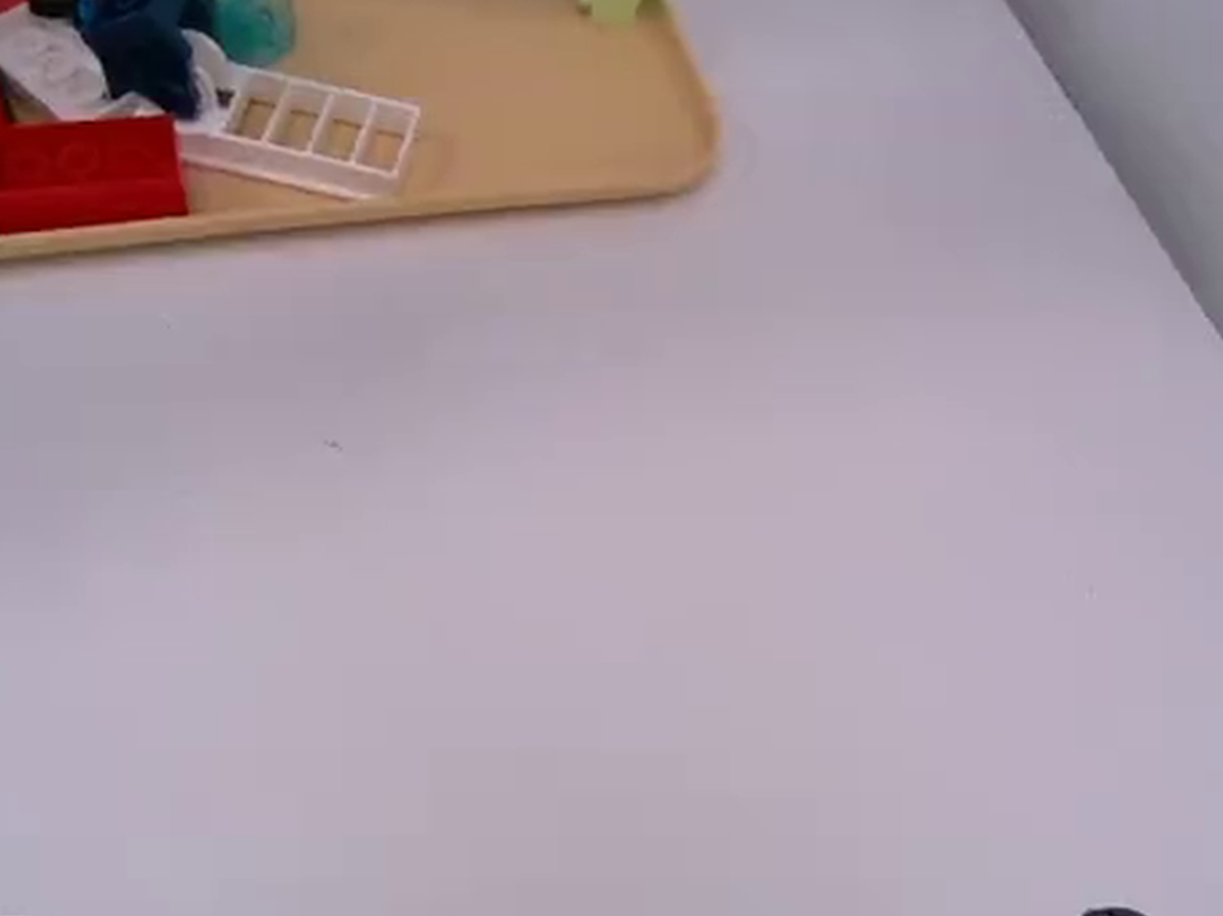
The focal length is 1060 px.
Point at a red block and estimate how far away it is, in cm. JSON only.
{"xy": [106, 171], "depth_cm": 34.8}
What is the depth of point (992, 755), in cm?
32.3
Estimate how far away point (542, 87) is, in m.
0.43
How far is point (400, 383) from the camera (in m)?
0.36
